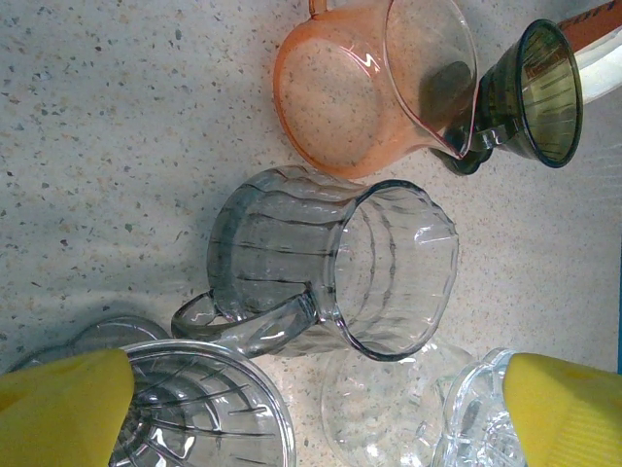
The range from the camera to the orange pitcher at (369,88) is 28.0 cm.
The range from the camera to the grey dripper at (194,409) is 15.9 cm.
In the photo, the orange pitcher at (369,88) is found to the right of the gripper.
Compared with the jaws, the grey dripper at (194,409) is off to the left.
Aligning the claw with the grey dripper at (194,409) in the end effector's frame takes 5.1 cm to the left and 6.5 cm down.
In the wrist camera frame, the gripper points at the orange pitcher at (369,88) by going up.
